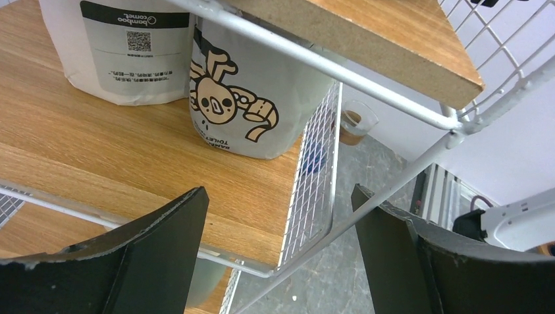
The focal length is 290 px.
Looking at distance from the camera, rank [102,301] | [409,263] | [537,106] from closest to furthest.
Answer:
[102,301], [409,263], [537,106]

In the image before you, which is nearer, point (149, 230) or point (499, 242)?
point (149, 230)

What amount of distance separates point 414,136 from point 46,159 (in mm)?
756

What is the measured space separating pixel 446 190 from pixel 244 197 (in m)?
0.670

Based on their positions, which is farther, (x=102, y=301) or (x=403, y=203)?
(x=403, y=203)

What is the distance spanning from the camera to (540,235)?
0.390 meters

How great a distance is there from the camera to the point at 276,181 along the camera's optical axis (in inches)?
9.19

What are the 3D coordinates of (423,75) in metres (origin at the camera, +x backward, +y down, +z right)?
(-0.087, -0.025, 0.045)

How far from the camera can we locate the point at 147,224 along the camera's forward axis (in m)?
0.094

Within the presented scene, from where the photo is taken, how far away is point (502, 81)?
1.883ft

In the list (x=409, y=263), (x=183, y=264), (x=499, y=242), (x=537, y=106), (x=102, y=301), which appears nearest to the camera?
(x=102, y=301)

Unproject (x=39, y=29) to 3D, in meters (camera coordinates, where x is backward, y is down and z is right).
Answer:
(-0.246, -0.110, -0.204)

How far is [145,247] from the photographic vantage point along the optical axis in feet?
0.270

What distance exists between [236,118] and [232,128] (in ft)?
0.035

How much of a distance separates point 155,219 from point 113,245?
2.3 centimetres

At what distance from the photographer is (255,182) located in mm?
226

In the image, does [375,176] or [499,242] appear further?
[375,176]

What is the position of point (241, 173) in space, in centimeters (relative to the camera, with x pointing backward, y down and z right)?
(-22.6, 1.3, -2.9)

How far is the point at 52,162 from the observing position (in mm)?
183

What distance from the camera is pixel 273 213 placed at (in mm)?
215

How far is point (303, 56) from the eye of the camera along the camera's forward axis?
85mm

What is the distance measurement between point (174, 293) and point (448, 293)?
0.088 metres

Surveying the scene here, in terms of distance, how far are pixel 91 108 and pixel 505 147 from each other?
2.627ft
